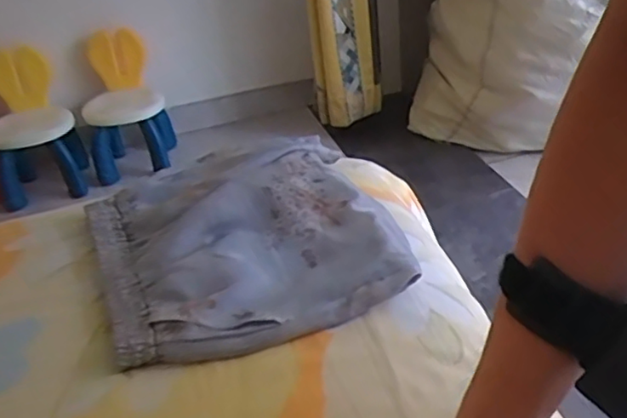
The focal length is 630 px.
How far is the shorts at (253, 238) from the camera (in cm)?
73.7
